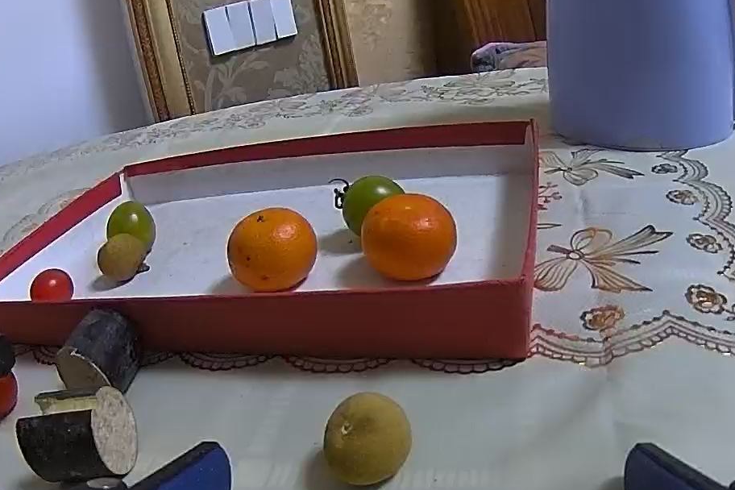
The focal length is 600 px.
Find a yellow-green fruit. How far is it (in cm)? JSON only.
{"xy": [365, 436], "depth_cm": 17.0}
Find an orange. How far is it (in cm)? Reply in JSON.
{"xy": [271, 242], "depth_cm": 26.5}
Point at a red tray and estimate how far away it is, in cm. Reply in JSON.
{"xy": [186, 305], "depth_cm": 22.7}
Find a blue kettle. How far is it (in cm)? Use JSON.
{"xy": [647, 43], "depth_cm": 36.1}
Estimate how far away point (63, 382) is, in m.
0.222
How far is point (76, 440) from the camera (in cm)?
17.3
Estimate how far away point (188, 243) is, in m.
0.354
